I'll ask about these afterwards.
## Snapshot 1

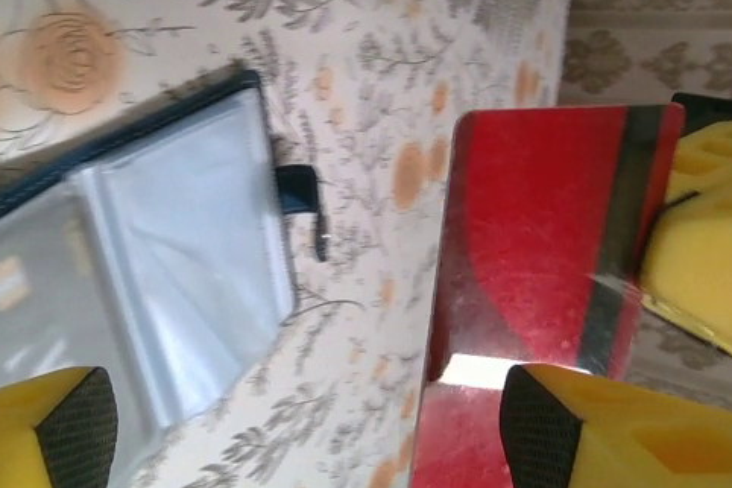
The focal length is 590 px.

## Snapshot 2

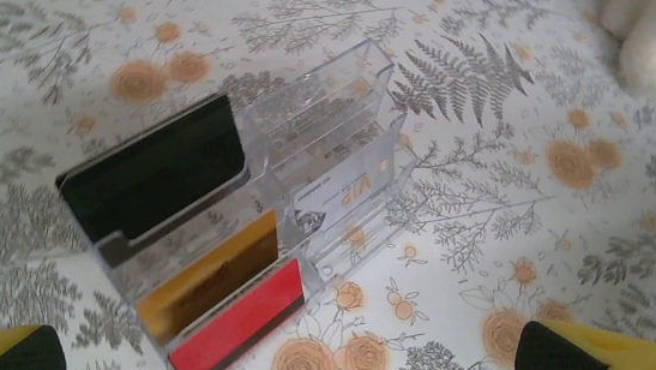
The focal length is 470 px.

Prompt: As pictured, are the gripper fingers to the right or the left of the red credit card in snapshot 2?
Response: right

